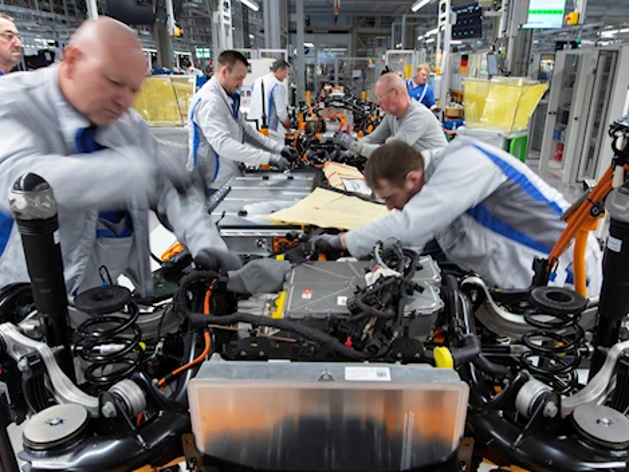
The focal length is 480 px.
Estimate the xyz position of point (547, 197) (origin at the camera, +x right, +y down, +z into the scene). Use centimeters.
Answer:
(106, -17, 213)

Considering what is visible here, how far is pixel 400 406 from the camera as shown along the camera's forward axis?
1.04 meters

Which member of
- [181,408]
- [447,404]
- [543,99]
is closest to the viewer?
[447,404]

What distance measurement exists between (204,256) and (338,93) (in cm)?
692

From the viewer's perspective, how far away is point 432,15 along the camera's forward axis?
2133 cm

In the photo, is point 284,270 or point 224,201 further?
point 224,201

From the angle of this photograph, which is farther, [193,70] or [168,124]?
[193,70]

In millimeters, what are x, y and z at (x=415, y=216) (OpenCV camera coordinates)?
(414, -80, 1954)

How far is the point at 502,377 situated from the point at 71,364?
1.25 metres

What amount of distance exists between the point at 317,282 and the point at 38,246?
0.82 meters

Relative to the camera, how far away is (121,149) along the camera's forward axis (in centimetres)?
159

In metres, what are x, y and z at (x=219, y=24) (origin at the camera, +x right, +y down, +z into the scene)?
(-1.62, -3.60, 8.23)

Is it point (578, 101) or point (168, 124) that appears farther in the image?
point (168, 124)

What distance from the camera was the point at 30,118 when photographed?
1.43 m

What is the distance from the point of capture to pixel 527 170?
7.10 feet

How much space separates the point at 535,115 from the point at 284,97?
20.1ft

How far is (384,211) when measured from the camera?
271 cm

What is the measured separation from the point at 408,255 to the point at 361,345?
0.42 meters

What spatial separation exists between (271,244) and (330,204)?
0.53 meters

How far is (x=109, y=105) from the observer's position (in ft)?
4.79

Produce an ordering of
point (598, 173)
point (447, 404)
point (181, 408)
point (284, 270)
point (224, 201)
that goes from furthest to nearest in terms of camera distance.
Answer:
point (598, 173), point (224, 201), point (284, 270), point (181, 408), point (447, 404)

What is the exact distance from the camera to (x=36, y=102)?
4.84 feet

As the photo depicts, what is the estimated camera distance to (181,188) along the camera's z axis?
1.81 metres
